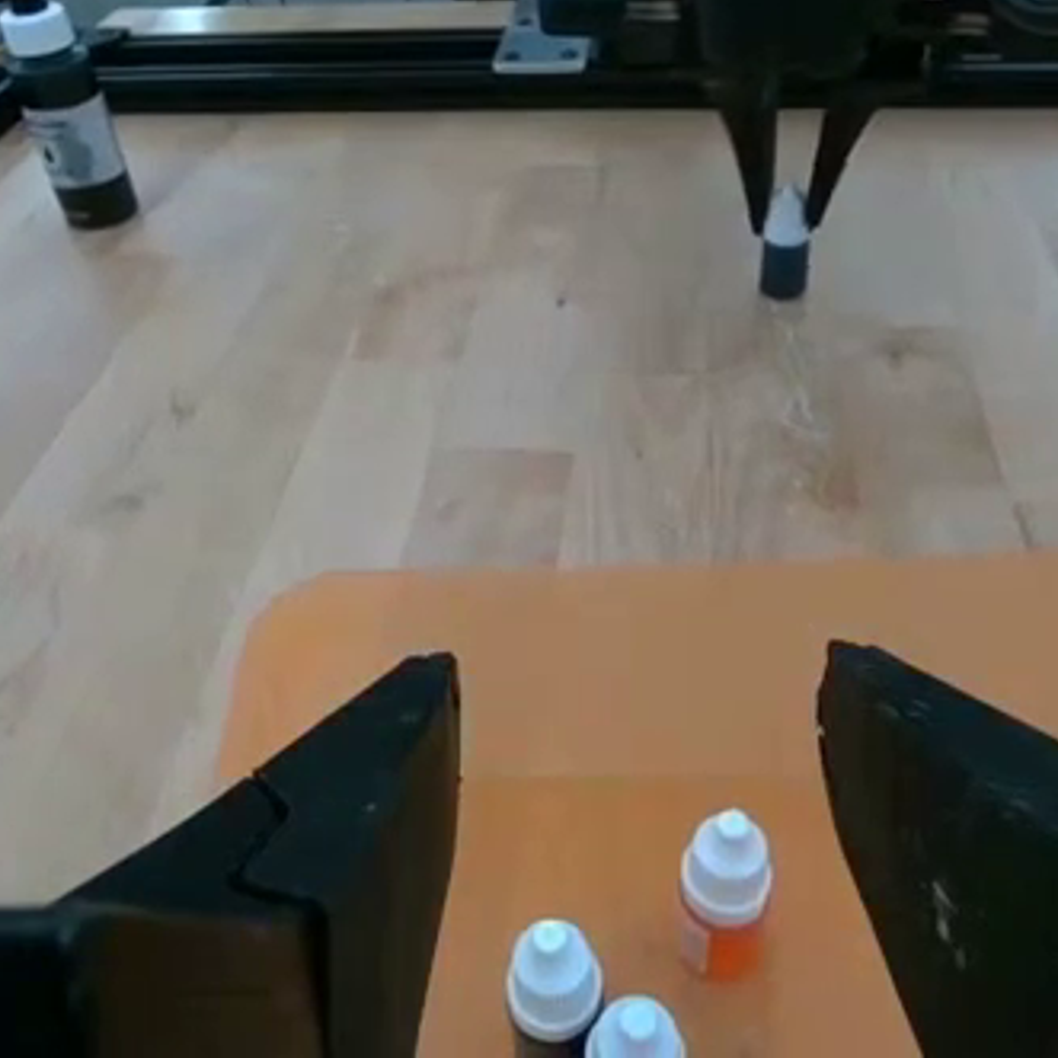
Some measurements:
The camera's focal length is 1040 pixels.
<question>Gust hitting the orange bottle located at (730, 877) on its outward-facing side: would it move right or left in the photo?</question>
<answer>left</answer>
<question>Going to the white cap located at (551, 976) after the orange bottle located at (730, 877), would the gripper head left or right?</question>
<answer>left</answer>
